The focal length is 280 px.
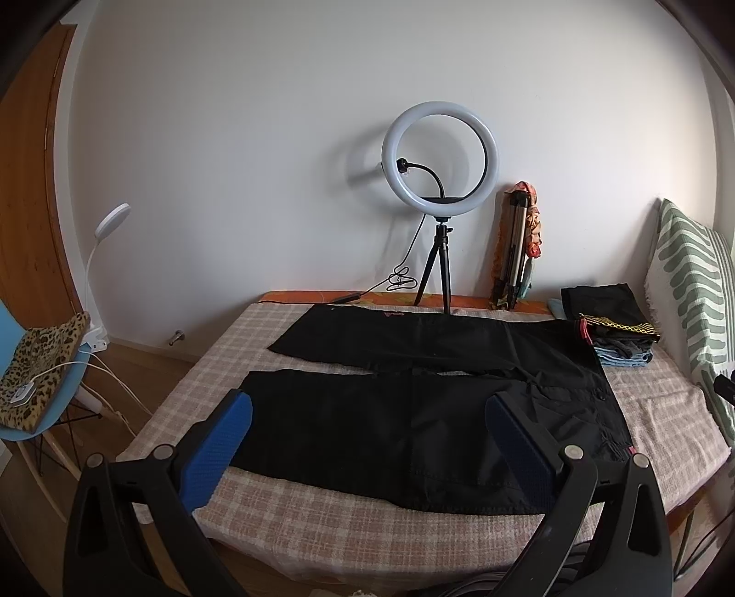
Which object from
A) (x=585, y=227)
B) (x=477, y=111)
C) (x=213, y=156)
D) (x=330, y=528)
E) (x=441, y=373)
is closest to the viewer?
(x=330, y=528)

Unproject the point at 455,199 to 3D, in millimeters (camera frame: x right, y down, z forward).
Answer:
(197, -239, 560)

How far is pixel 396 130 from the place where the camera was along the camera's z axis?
1.581 ft

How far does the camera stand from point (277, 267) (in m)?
0.788

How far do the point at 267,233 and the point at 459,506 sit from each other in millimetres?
766

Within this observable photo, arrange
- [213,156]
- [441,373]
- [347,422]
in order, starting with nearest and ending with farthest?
1. [347,422]
2. [441,373]
3. [213,156]

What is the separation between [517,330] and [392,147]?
47.6 centimetres

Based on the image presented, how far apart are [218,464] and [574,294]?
0.751 metres

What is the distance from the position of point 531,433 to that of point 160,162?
109.6 centimetres

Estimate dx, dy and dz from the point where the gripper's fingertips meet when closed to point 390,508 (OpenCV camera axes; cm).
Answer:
(3.0, 19.0, 13.0)

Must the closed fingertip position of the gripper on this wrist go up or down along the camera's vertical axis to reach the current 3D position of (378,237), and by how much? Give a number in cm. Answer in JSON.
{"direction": "up", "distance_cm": 22.2}

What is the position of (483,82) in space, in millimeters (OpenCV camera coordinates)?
(291, -555, 476)

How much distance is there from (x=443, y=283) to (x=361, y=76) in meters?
0.560

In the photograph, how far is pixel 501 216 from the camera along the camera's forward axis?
24.49 inches

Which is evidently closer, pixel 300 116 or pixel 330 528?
pixel 330 528

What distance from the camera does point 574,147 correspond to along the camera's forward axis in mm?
496

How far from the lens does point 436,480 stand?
11.13 inches

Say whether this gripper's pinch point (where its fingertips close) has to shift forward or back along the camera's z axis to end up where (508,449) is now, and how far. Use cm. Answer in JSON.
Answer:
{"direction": "back", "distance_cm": 4.8}

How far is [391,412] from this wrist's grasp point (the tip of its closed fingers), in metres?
0.275

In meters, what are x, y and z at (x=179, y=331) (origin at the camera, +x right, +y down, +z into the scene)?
(-0.751, 0.089, 0.966)

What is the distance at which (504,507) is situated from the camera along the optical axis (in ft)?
0.775

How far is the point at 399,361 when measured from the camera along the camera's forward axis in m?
0.481

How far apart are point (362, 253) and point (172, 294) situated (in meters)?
0.753

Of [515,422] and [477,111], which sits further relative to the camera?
[477,111]

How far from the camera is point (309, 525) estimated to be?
0.241 metres

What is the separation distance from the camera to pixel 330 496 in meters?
0.275

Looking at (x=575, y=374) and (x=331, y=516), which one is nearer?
(x=331, y=516)
